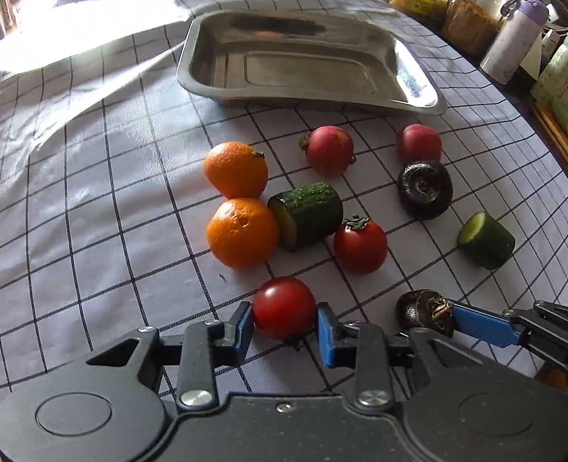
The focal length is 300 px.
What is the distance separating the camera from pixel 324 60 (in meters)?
0.30

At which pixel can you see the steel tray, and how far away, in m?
(307, 62), 0.292 m

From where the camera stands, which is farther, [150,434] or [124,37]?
[124,37]

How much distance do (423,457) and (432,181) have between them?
0.629ft

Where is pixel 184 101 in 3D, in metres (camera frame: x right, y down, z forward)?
(-0.088, -0.114, 0.239)

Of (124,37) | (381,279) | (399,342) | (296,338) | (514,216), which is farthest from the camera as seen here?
(124,37)

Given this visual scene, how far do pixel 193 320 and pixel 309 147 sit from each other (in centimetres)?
13.2

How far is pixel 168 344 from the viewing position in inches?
3.60

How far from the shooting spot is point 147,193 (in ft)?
0.64

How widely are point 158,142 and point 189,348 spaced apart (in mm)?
183

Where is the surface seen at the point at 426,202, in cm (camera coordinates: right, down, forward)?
(10.1, -2.1, 19.5)

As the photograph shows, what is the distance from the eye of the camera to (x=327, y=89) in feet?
0.90

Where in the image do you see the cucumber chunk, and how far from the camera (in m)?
(307, 214), 0.164 m

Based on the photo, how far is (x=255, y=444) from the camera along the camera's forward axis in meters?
0.05

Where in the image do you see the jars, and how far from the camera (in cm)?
(471, 14), 34.4 cm

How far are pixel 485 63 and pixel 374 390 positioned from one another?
57.4 cm

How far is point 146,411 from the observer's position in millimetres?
51

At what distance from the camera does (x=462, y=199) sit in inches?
9.12

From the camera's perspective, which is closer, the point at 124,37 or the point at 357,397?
the point at 357,397

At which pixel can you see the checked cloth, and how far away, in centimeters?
(81,201), 18.4 centimeters

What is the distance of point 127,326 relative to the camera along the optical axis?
0.15 metres
